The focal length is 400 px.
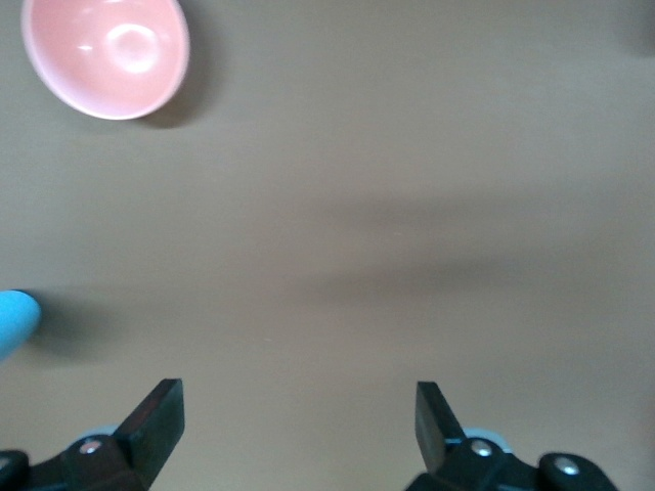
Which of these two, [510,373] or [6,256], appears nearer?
[6,256]

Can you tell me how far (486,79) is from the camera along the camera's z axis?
1.395 ft

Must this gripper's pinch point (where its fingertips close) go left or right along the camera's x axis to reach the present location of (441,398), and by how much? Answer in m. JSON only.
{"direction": "right", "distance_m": 0.049}

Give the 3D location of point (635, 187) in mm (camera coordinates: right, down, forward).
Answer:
(362, -71, 466)

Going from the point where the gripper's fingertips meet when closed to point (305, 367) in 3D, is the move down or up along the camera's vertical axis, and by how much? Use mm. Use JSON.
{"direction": "down", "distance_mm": 92}

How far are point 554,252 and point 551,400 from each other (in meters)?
0.212

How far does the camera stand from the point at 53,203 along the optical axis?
1.410 feet

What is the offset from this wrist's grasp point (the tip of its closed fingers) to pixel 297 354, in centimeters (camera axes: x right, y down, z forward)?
(-3.0, 7.4, 33.0)

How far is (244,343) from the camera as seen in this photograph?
0.485 m

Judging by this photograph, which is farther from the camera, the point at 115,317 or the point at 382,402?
the point at 382,402

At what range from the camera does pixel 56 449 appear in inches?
19.94

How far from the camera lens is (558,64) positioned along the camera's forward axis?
42.6 cm

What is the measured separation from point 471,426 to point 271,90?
0.497 meters

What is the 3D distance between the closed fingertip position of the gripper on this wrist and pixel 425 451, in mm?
53

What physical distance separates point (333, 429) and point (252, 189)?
330 mm

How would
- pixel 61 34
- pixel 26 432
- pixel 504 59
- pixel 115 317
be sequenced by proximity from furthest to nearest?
1. pixel 26 432
2. pixel 115 317
3. pixel 504 59
4. pixel 61 34

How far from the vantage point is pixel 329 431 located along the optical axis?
0.525 meters

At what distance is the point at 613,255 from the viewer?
48.6 centimetres

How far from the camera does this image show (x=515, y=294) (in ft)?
1.610

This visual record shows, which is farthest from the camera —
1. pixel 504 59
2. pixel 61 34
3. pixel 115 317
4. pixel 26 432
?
pixel 26 432

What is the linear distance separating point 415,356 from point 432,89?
32.0 cm

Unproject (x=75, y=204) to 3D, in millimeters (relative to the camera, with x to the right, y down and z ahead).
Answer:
(-280, -47, 432)

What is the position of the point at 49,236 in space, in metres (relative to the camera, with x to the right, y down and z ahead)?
(-0.314, -0.011, 0.439)

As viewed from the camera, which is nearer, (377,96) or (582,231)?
(377,96)

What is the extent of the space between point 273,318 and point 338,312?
7.8cm

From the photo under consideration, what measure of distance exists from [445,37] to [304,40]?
148 mm

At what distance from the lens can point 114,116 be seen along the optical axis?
1.191 feet
